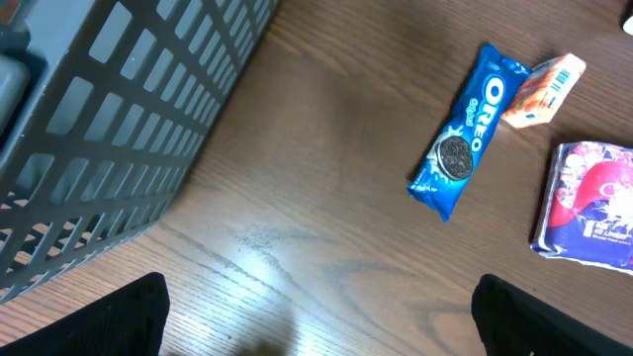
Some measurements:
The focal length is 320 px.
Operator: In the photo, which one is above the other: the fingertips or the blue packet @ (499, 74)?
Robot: The blue packet @ (499, 74)
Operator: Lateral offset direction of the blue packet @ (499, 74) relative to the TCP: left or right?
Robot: Right
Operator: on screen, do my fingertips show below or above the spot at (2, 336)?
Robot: Above
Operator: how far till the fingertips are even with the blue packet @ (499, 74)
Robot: 12 in
